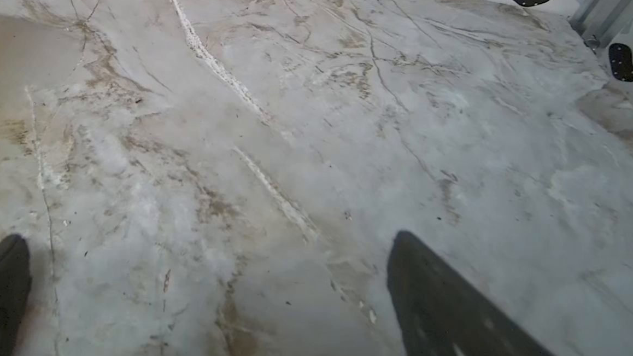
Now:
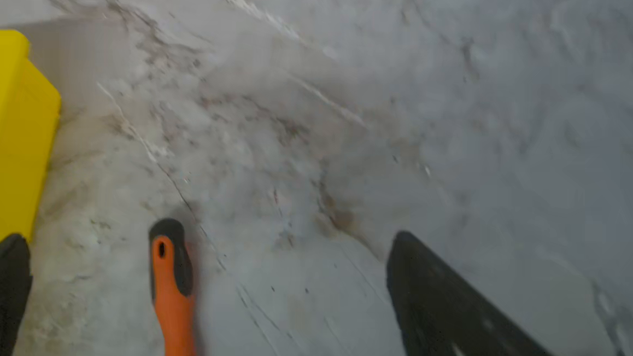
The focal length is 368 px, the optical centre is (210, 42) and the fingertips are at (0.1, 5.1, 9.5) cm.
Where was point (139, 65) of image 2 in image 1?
[77, 83]
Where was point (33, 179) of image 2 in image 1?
out of view
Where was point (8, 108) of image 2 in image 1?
out of view
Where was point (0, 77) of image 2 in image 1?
out of view
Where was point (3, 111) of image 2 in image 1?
out of view
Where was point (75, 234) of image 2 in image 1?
out of view
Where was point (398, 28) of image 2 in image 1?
[372, 137]
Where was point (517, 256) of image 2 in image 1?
out of view
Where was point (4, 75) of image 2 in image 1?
out of view
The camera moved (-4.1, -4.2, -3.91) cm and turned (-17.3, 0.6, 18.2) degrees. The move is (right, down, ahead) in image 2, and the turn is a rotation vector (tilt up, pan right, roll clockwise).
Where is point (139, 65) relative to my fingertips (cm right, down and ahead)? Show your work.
Match in image 1: (77, 83)
Lens distortion: small
Without the rotation = (77, 83) rotated by (17.3, -0.6, -18.2) degrees = (75, 13)
Disparity in x = 75 - 139 = -64 px
Pixels from centre = 75 - 210 = -135 px
Depth = (focal length * move right - pixels from centre * move ahead) / disparity = (368 * (-4.1) - (-135) * (-3.91)) / (-64) = (-1508.8 - 527.85) / (-64) = -2036.65 / (-64) = 31.8 cm
Right of the camera = (x - centre x) * depth / focal length = (139 - 210) * 31.8 / 368 = -6.1 cm
Down from the camera = (y - centre y) * depth / focal length = (65 - 42) * 31.8 / 368 = 2.0 cm
Offset = (right, down, depth) - fingertips = (-6.1, 2.0, 31.8) - (0.1, 5.1, 9.5) = (-6.2, -3.1, 22.3) cm
Would closing now pinch that exact spot? no
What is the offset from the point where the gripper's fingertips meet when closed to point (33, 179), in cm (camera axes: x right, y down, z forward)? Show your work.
Match in image 1: out of view, so can't triangulate
Depth: about 25.9 cm
Right of the camera: about -12.5 cm
Down from the camera: about 9.0 cm
Offset = (right, down, depth) - fingertips = (-12.5, 9.0, 25.9) - (0.1, 5.1, 9.5) = (-12.6, 3.9, 16.4) cm
Would closing now pinch that exact spot? no
